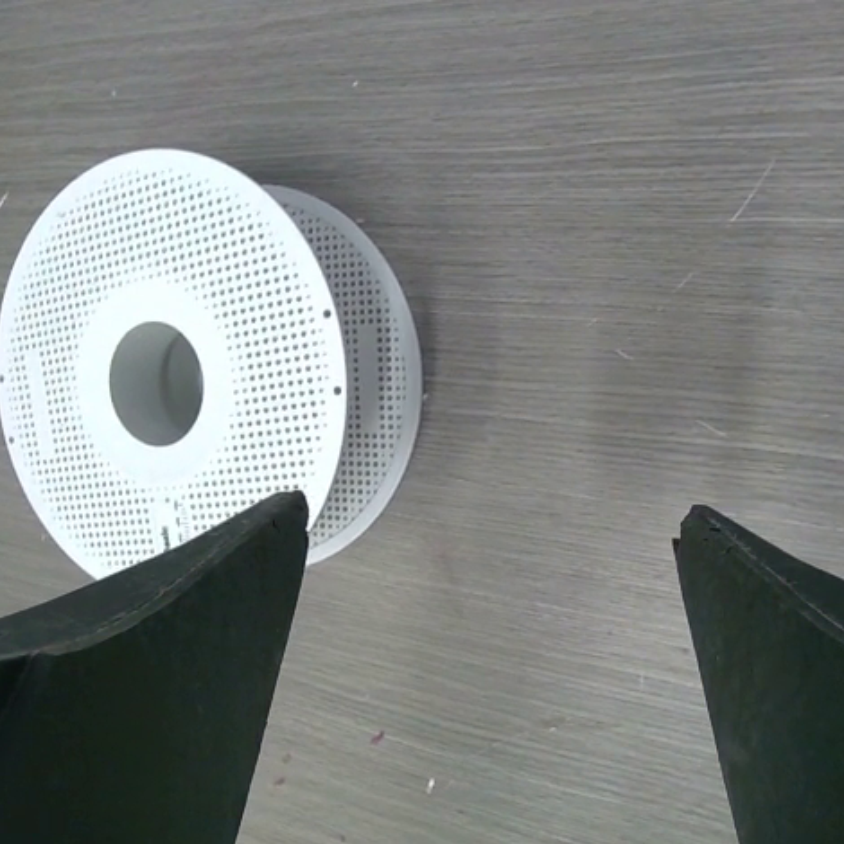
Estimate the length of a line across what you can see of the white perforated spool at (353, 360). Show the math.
Physical size ≈ 15.1 cm
Edges: (336, 210), (372, 521)
Size in the image = √((372 − 336)² + (521 − 210)²) = 313 px
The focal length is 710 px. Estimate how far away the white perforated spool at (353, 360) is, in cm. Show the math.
Distance from the camera = focal length × physical size / size in the image = 710 × 15.1 / 313 = 34.3 cm
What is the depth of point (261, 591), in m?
0.123
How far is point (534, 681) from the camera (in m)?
0.326
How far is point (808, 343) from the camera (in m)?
0.274
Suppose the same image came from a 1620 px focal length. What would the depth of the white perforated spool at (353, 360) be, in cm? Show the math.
Distance from the camera = focal length × physical size / size in the image = 1620 × 15.1 / 313 = 78.2 cm
